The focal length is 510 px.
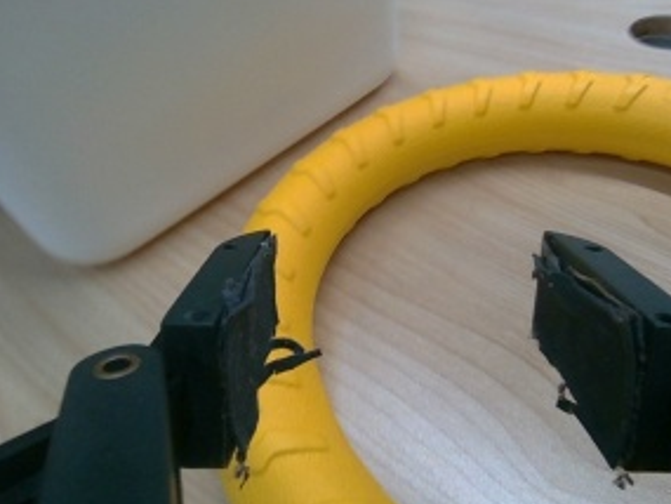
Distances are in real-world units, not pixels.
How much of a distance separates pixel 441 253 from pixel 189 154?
0.132 metres

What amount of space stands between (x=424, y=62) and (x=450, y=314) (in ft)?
0.684

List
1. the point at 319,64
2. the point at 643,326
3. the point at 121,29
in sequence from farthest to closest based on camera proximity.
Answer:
the point at 319,64 > the point at 121,29 > the point at 643,326

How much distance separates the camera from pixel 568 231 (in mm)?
238

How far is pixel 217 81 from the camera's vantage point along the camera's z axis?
0.243 m

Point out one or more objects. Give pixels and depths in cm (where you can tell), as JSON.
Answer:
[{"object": "white plastic bin", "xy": [135, 76], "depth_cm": 21.5}, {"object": "yellow ribbed ring", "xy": [594, 104]}]

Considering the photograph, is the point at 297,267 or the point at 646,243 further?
the point at 646,243

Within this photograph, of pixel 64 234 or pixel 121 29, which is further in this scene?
pixel 64 234

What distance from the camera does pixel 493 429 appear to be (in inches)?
7.35

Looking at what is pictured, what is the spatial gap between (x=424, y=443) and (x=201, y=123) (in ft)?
0.578

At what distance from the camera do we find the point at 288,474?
146 millimetres

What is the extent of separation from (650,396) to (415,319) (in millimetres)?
153

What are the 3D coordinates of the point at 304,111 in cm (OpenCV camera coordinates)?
(-1.7, -8.0, 29.2)

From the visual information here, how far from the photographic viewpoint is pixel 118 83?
212 millimetres

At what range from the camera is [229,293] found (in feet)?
0.267

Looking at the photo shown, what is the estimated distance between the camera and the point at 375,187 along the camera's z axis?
0.244m

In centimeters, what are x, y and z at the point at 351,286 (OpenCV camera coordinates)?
(0.8, 1.6, 23.9)

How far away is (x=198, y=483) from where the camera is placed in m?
0.191
